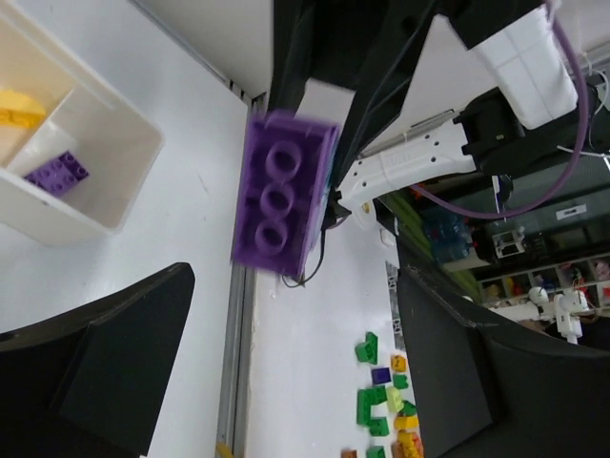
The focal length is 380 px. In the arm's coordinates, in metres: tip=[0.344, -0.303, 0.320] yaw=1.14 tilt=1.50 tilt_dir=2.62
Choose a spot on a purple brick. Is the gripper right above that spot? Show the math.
Purple brick: at (289, 152)
Going straight down, the gripper lands at: (16, 373)
Offset right in the image: about -0.024 m (as if seen from straight overhead; perspective puts the point's pixel right of the landing spot)
Offset up in the image: about 0.036 m
Image right, in the arm's axes = (cos(yaw), sin(yaw)) = (cos(1.14), sin(1.14)) = (0.418, 0.909)
Image up, in the arm's axes = (-sin(yaw), cos(yaw)) = (-0.909, 0.418)
Move = offset right * image right + offset up * image up = -0.024 * (0.418, 0.909) + 0.036 * (-0.909, 0.418) = (-0.043, -0.007) m
Goal = tip + move = (0.344, -0.303) + (-0.043, -0.007) = (0.301, -0.310) m
Distance to move = sqrt((-0.043)^2 + (-0.007)^2) = 0.044 m
Lined up (within 0.02 m)? 0.044 >= 0.02, so no
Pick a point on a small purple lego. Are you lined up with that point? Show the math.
Small purple lego: at (62, 172)
Going straight down, the gripper lands at: (16, 373)
Offset right in the image: about -0.038 m (as if seen from straight overhead; perspective puts the point's pixel right of the landing spot)
Offset up in the image: about 0.183 m
Image right, in the arm's axes = (cos(yaw), sin(yaw)) = (cos(1.14), sin(1.14)) = (0.418, 0.909)
Image up, in the arm's axes = (-sin(yaw), cos(yaw)) = (-0.909, 0.418)
Move = offset right * image right + offset up * image up = -0.038 * (0.418, 0.909) + 0.183 * (-0.909, 0.418) = (-0.182, 0.042) m
Goal = tip + move = (0.344, -0.303) + (-0.182, 0.042) = (0.162, -0.261) m
Distance to move = sqrt((-0.182)^2 + 0.042^2) = 0.187 m
Lined up (within 0.02 m)? 0.187 >= 0.02, so no
